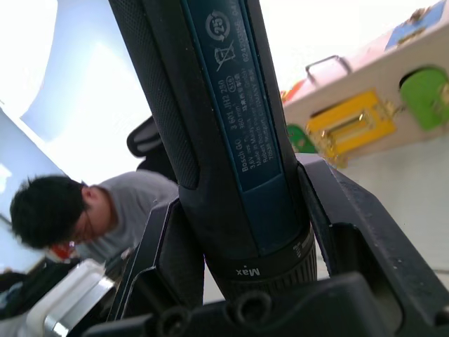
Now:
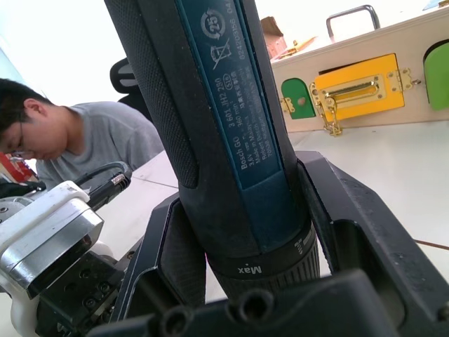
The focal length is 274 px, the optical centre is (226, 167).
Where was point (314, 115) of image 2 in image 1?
[318, 153]
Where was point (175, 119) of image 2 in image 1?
on the gripper
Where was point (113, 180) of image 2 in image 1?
hidden
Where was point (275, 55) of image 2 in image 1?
hidden
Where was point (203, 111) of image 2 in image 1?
on the gripper
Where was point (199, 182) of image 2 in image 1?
on the gripper
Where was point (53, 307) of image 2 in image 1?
out of view
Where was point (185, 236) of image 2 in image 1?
on the gripper
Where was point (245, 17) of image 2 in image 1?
on the gripper
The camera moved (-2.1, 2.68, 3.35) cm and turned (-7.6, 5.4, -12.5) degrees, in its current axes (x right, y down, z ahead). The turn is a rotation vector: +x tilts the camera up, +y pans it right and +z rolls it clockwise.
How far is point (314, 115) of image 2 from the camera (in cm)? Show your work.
Match in image 1: (318, 153)
Lens distortion: small
Without the rotation = (318, 153) rotated by (7.6, -5.4, 12.5) degrees = (296, 135)
Disparity in y = 135 - 115 = 20 px
Pixels from centre = 135 - 167 = -32 px
Depth = (focal length · move down - pixels from centre · move ahead) / disparity = (274 · 2.68 - (-32) · 3.35) / 20 = (734.32 - (-107.2)) / 20 = 841.52 / 20 = 42.1 cm
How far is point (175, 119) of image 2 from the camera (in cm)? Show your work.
Match in image 1: it moves with the camera, so can't triangulate
Estimated depth ≈ 6.3 cm
